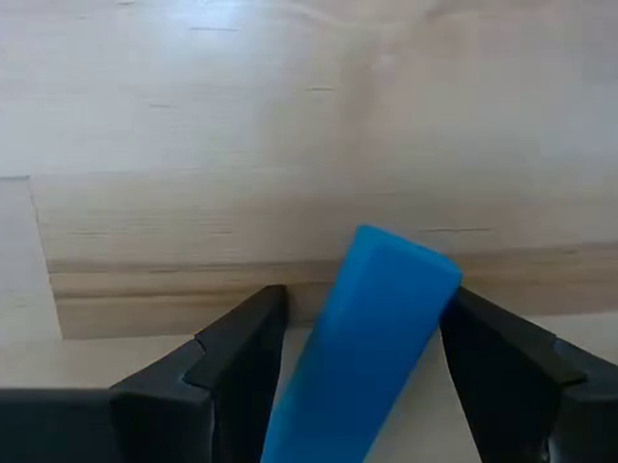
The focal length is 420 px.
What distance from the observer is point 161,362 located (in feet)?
0.221

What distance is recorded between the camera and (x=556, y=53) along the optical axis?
0.291ft

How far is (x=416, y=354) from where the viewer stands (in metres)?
0.091

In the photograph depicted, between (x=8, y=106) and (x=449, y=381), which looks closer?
(x=8, y=106)

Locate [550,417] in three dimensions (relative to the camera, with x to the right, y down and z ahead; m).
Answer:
(0.037, 0.028, 0.061)

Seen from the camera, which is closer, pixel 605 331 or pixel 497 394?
pixel 497 394

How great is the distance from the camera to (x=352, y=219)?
100 millimetres

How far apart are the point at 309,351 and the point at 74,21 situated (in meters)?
0.087

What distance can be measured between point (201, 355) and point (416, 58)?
2.90 inches

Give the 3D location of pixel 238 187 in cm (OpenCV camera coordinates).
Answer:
(-1.6, -1.0, 9.7)

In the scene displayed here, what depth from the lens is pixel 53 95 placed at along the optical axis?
0.092 metres

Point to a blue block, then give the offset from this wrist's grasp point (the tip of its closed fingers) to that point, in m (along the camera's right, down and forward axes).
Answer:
(359, 347), offset (-0.002, 0.007, -0.017)

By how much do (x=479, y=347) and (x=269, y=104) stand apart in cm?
6.8

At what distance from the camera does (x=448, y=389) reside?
0.373 feet

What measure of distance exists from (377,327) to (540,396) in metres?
0.035

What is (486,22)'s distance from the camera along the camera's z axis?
8.7 centimetres

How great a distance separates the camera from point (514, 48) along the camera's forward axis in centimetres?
8.9
